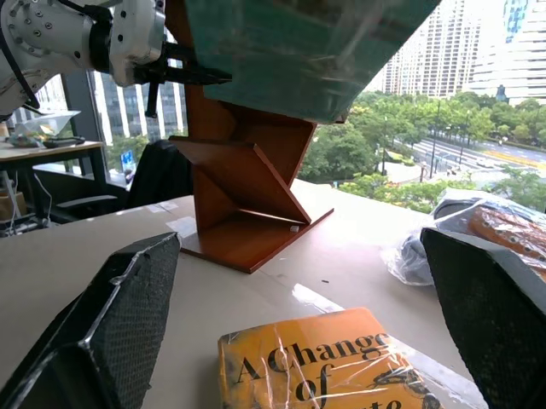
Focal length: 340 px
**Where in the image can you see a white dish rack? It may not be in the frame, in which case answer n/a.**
n/a

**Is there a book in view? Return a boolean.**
True

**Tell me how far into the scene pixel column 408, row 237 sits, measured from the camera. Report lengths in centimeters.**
43.2

